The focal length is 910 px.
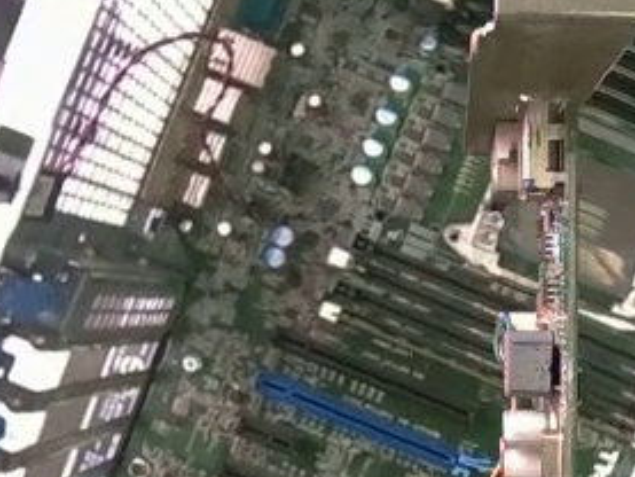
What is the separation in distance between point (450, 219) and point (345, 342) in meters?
0.069

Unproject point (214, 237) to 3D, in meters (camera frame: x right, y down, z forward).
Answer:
(-0.042, 0.001, 0.396)

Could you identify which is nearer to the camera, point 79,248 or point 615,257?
point 79,248

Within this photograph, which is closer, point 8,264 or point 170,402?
point 8,264

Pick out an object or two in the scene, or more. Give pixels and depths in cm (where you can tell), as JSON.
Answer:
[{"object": "bracket", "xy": [571, 1], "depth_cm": 11.8}, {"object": "motherboard", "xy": [324, 335], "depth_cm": 38.6}, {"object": "gpu", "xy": [528, 429]}]

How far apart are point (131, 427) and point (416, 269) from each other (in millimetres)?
139

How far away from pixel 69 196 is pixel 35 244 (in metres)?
0.023

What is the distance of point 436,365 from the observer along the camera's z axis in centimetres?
37.7

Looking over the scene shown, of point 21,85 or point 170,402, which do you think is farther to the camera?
point 170,402

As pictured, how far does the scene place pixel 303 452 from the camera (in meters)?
0.384

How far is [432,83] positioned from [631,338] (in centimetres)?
13.6

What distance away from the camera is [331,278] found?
1.267 feet

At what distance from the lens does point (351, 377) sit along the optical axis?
0.380 meters

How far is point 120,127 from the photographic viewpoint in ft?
1.083

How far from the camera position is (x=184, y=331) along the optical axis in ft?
1.307

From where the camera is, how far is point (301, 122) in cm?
39.6

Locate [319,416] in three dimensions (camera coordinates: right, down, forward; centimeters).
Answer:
(0.1, 7.6, 38.4)

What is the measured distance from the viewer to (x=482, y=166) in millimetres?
381
